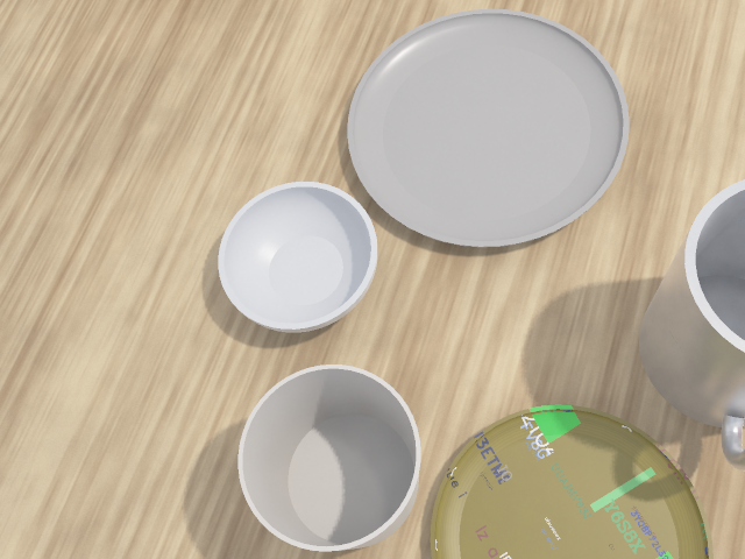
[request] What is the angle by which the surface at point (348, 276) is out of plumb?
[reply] 61°
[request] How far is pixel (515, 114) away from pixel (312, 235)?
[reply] 15.8 centimetres
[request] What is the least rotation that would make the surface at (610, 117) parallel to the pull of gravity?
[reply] 66°
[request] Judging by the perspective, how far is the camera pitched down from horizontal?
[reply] 66°
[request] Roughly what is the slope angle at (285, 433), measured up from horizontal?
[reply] 85°
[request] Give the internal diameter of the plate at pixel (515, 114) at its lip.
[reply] 17.5 centimetres
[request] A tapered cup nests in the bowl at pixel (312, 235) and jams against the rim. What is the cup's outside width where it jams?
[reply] 9.1 centimetres
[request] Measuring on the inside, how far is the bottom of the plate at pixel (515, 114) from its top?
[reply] 1.0 centimetres
